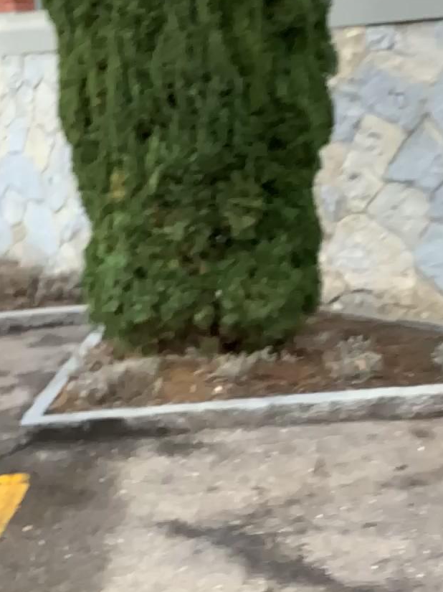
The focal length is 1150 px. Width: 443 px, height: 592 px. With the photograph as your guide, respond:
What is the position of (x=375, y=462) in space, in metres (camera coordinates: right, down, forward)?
(0.54, 0.58, 4.07)

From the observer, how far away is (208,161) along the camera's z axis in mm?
4620

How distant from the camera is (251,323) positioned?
4.89m

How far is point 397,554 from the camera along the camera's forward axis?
3.32 m

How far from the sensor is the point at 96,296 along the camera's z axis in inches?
195

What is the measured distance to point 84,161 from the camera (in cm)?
487

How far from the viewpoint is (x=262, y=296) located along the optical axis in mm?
4839

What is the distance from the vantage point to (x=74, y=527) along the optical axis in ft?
12.3

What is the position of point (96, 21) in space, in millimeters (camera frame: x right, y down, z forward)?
(-513, -1117, 4639)

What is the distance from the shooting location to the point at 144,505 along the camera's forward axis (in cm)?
389

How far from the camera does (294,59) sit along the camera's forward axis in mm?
4717

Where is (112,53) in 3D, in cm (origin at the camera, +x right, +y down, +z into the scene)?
(-44, -98, 461)
